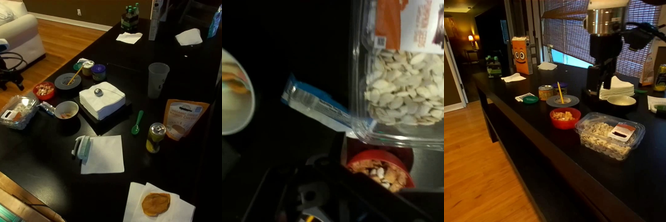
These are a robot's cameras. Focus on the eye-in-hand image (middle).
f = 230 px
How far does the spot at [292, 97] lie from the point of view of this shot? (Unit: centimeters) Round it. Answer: 34 cm
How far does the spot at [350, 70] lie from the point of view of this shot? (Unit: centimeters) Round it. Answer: 31 cm
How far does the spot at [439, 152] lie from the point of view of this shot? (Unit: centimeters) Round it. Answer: 32 cm
